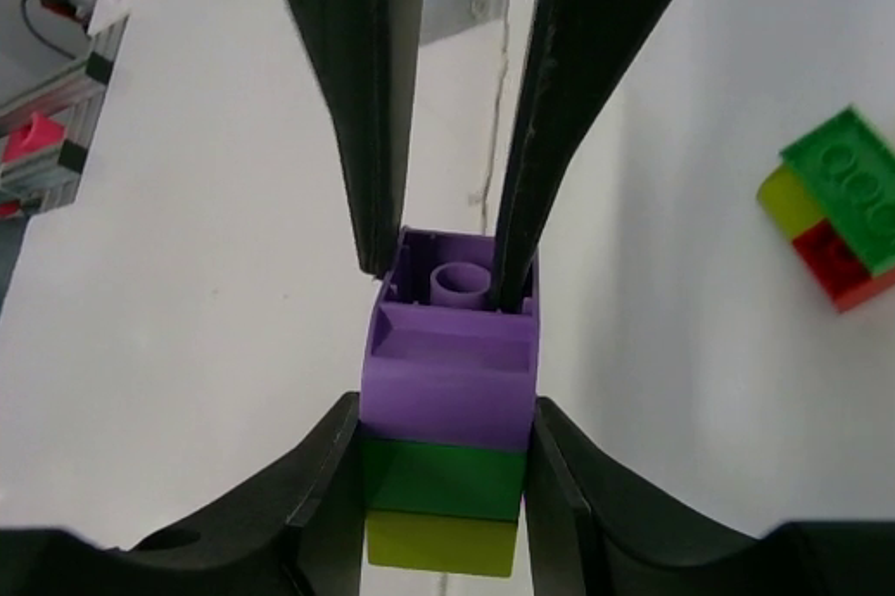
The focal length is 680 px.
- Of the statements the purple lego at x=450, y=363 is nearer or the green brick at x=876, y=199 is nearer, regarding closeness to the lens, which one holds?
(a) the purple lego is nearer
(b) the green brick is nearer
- (a)
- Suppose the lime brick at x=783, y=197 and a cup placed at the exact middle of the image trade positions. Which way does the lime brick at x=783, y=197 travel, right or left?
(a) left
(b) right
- (a)
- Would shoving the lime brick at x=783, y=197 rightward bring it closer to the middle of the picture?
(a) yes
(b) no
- (b)
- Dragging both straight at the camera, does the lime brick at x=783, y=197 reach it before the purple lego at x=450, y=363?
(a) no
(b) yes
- (a)
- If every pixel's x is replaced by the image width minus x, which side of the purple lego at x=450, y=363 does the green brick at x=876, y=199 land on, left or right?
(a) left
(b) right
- (a)
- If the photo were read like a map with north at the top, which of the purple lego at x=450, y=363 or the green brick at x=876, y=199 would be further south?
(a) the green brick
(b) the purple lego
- (b)
